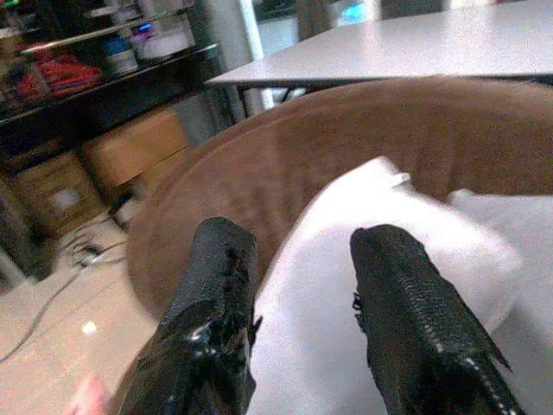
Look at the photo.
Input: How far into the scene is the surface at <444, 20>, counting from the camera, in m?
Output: 0.927m.
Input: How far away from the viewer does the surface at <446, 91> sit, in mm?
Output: 494mm.
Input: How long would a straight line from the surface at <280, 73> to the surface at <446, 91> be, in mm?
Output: 453mm.
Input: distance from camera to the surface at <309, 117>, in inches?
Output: 23.4in.
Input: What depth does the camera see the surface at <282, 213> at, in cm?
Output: 60.9cm.
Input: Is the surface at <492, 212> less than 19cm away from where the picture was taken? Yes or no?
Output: No.
